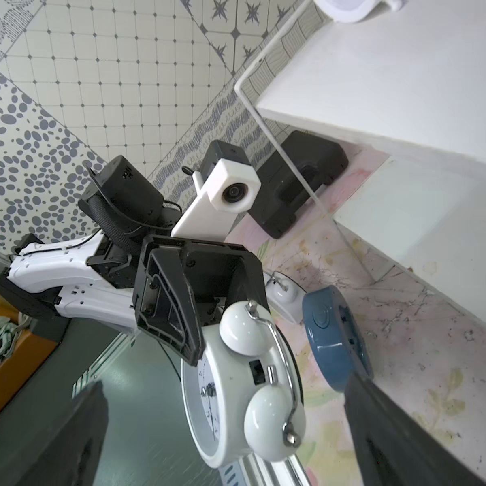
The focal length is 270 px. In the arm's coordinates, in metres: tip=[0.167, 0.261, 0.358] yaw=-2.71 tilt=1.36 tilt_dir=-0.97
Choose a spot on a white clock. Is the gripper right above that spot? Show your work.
White clock: pixel (240, 387)
Where the gripper would land: below the image
Offset right in the image ≈ -0.026 m
Offset up in the image ≈ 0.022 m
Image right, in the arm's axes = (cos(yaw), sin(yaw)) = (cos(-2.71), sin(-2.71)) = (-0.908, -0.418)
Image up, in the arm's axes = (-sin(yaw), cos(yaw)) = (0.418, -0.908)
Move = offset right × image right + offset up × image up = -0.026 × (-0.908, -0.418) + 0.022 × (0.418, -0.908) = (0.033, -0.009) m
New position = tip + move = (0.167, 0.261) + (0.033, -0.009) = (0.200, 0.252) m
Distance to move = √(0.033² + (-0.009)²) = 0.034 m
Lined up (within 0.02 m)? 0.034 ≥ 0.02, so no
